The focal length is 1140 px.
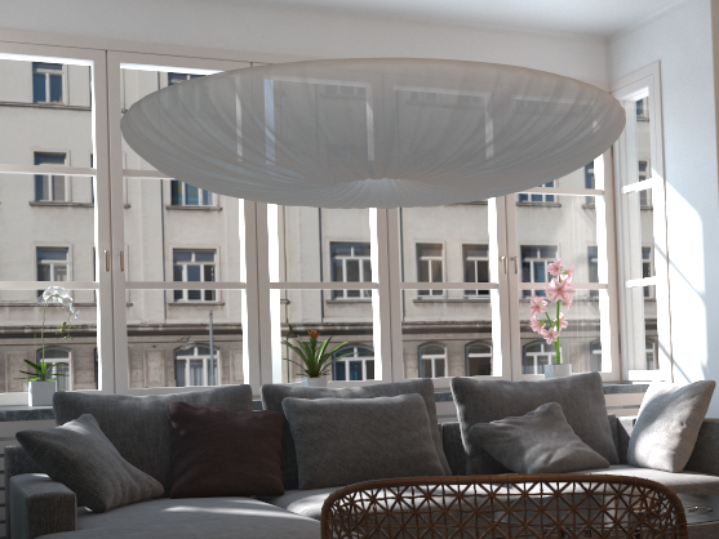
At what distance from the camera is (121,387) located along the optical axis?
5.42 meters

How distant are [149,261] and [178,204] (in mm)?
3275

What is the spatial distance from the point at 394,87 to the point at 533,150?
0.52 meters

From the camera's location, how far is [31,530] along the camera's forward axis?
12.3 ft

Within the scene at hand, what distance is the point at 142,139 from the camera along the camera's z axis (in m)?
3.18

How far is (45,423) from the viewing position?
499cm

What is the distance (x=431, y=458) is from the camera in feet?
16.2

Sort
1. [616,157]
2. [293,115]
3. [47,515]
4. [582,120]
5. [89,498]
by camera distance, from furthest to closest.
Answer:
[616,157]
[89,498]
[47,515]
[582,120]
[293,115]

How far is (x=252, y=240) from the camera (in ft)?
18.7

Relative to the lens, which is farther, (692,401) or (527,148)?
(692,401)

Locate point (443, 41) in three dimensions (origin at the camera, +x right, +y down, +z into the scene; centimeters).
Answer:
(45, -121, 616)

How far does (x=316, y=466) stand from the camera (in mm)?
4770

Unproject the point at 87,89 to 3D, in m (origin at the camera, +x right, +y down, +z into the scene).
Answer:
(-13.80, -9.13, 60.66)

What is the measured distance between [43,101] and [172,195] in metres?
8.07

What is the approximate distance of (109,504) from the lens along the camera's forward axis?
4.21 m

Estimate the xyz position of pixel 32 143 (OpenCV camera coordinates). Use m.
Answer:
(-16.50, -6.33, 60.50)

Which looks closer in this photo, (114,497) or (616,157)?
(114,497)

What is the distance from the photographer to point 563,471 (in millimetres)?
4935

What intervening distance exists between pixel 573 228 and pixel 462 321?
23.1 ft

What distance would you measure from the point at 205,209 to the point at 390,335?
54.6m

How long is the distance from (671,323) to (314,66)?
367 cm

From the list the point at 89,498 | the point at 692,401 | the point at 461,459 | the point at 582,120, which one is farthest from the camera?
the point at 461,459

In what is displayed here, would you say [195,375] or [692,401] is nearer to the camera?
[692,401]
